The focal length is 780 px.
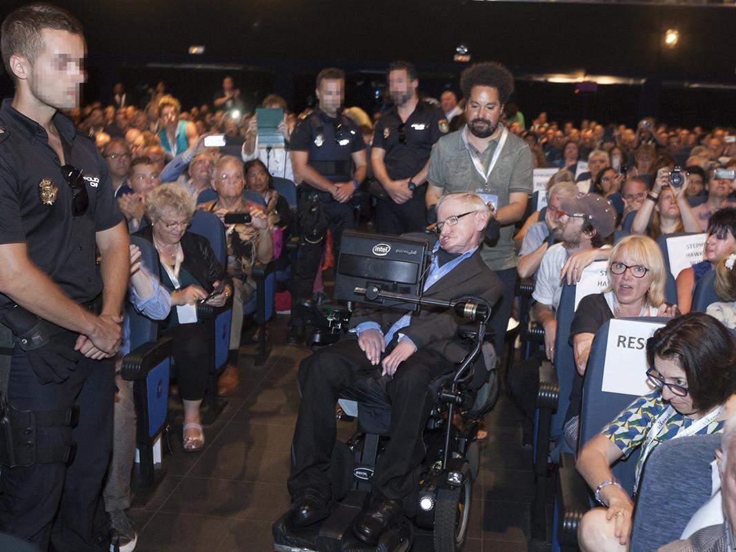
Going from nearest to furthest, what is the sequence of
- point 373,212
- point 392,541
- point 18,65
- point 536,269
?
point 18,65 → point 392,541 → point 536,269 → point 373,212

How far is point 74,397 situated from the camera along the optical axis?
2267 millimetres

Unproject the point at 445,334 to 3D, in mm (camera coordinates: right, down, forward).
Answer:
(293, 219, 2924)

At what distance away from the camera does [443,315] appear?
295 cm

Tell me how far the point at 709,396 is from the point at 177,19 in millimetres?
14662

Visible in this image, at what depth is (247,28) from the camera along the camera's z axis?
15.3m

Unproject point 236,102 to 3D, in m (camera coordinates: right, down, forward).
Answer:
(-1.83, -2.43, 10.98)

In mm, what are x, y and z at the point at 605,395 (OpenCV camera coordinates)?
(731, 366, 2384)

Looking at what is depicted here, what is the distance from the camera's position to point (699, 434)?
1.98 meters

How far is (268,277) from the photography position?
201 inches

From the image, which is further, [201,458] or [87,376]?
[201,458]

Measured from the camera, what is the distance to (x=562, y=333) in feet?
10.2

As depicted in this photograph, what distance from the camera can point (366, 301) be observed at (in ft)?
9.29

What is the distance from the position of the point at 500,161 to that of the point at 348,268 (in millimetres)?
1340

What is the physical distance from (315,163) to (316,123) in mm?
271

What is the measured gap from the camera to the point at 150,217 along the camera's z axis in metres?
3.77

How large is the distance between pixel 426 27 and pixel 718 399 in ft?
46.2

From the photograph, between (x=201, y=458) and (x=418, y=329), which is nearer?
(x=418, y=329)

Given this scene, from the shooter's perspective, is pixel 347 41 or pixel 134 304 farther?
pixel 347 41

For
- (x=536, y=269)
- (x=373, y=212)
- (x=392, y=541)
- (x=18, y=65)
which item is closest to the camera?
(x=18, y=65)

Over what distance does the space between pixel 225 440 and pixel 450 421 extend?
1.52 metres

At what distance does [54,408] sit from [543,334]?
6.95ft

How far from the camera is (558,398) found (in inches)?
109
